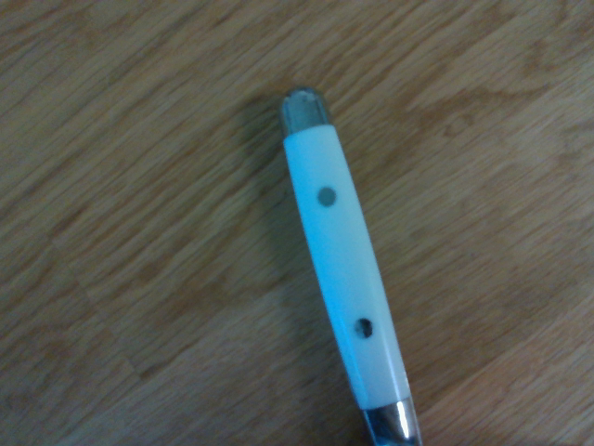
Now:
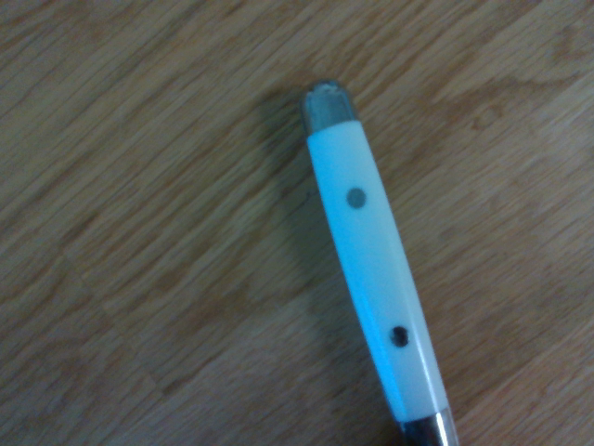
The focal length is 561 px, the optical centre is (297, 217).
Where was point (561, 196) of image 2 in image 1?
[528, 201]
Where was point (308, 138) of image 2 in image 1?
[284, 141]
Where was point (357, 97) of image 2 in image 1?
[335, 103]
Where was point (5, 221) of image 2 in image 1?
[0, 212]
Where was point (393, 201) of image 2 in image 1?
[366, 201]
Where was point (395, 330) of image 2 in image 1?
[360, 321]
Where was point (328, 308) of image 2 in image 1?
[300, 301]
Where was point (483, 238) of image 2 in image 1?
[451, 239]
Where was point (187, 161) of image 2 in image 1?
[173, 159]
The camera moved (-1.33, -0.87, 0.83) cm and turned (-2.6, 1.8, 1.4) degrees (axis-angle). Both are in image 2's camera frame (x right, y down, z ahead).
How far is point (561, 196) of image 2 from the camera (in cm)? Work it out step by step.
Same point in image 1: (528, 201)
Lens distortion: small
Without the rotation = (528, 201) rotated by (2.6, -1.8, -1.4) degrees = (507, 170)
Disparity in x = 507 - 561 = -54 px
Pixels from centre = 507 - 297 = 210 px
Depth = (focal length * move right - pixels from centre * move ahead) / disparity = (561 * (-1.33) - 210 * 0.83) / (-54) = (-746.13 - 174.3) / (-54) = -920.43 / (-54) = 17.0 cm
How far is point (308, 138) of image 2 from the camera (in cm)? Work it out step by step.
Same point in image 1: (284, 141)
Lens distortion: small
Without the rotation = (284, 141) rotated by (2.6, -1.8, -1.4) degrees = (264, 115)
Disparity in x = 264 - 308 = -44 px
Pixels from centre = 264 - 297 = -33 px
Depth = (focal length * move right - pixels from centre * move ahead) / disparity = (561 * (-1.33) - (-33) * 0.83) / (-44) = (-746.13 - (-27.39)) / (-44) = -718.74 / (-44) = 16.3 cm
